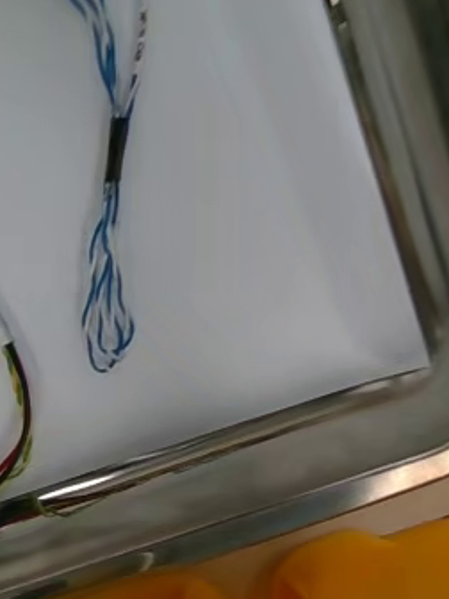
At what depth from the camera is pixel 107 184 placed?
200 millimetres

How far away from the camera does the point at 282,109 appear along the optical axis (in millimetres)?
197

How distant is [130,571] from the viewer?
211 mm

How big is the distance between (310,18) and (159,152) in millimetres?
55

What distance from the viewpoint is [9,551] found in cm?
22.5

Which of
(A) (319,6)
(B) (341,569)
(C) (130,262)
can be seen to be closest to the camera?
(A) (319,6)

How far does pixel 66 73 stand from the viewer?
191mm

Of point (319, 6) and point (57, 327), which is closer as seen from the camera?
point (319, 6)

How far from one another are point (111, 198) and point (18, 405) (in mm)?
74

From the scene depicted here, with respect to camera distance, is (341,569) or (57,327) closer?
(57,327)

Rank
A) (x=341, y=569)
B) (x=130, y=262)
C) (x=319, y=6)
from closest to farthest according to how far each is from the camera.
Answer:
(x=319, y=6), (x=130, y=262), (x=341, y=569)

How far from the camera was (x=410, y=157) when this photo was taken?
19.3 cm

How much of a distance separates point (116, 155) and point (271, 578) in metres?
0.158

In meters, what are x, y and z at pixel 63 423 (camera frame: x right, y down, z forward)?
(-0.052, 0.040, 0.227)

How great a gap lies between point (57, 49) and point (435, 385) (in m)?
0.147

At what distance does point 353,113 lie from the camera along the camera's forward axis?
0.652 feet

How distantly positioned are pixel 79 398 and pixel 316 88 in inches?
4.67

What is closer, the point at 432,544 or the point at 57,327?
the point at 57,327

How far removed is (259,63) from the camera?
0.193 m

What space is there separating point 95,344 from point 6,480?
0.058m

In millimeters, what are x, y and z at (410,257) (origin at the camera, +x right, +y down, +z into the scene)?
(55, -13, 210)

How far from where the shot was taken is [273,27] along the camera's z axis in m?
0.190

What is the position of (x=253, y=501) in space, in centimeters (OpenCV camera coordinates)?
(0.9, 6.0, 20.9)
